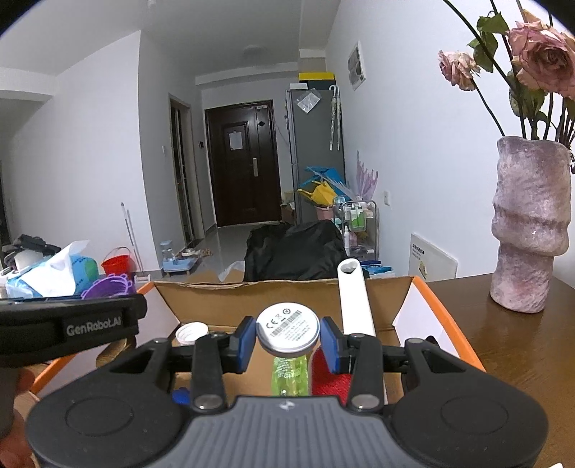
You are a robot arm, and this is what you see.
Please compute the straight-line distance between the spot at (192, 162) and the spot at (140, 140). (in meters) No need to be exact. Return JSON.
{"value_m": 1.5}
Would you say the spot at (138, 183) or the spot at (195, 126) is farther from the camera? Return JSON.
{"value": "spot at (195, 126)"}
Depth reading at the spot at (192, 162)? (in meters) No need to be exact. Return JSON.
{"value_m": 3.6}
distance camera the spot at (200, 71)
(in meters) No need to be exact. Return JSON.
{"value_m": 3.4}
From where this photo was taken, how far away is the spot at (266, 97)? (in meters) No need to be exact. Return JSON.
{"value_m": 3.8}
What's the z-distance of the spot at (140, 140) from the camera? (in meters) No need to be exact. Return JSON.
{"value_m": 2.1}
